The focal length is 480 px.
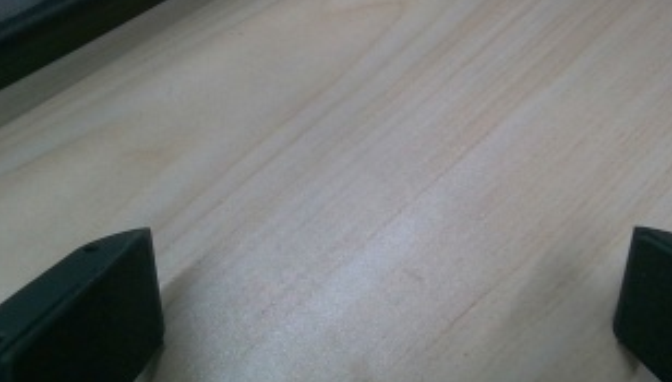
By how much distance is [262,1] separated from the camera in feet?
0.40

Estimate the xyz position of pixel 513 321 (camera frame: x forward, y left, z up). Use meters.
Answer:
(0.081, -0.031, -0.023)

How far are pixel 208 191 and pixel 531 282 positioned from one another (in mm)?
64

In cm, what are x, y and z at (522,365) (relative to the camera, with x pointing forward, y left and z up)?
(7.7, -3.1, -2.9)

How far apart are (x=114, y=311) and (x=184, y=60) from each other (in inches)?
2.68

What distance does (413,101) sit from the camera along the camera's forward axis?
107 mm

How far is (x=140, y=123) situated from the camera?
103mm

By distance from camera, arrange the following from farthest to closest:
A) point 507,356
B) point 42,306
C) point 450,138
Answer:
point 450,138 > point 507,356 > point 42,306

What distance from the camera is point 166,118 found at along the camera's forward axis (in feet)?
0.34

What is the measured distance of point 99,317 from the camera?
0.198 ft

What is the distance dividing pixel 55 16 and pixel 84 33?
0.01 meters

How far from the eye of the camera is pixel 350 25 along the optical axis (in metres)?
0.12

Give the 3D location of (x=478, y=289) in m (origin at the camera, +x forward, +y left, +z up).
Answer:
(0.084, -0.026, -0.018)

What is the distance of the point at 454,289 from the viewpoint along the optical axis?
84 millimetres

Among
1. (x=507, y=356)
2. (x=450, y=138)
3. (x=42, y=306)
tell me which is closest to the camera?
(x=42, y=306)

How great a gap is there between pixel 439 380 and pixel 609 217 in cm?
4.8

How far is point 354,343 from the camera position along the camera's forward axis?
0.08m

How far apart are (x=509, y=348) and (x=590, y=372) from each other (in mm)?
14

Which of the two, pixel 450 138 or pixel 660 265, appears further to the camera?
pixel 450 138

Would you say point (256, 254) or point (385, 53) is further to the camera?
point (385, 53)

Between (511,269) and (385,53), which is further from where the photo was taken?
(385,53)

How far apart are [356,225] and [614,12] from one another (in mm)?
91

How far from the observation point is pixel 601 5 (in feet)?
0.41
